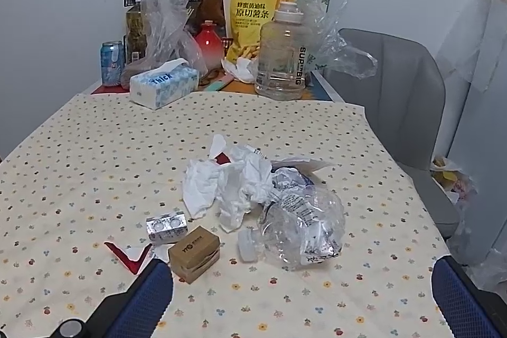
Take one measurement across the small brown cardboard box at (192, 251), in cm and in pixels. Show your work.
True span ≈ 3.7 cm
Edge pixels: (182, 238), (207, 268)
Span in pixels = √((207 − 182)² + (268 − 238)²) = 39 px
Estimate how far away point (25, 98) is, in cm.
102.5
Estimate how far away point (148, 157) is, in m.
0.463
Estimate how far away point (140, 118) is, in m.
0.574
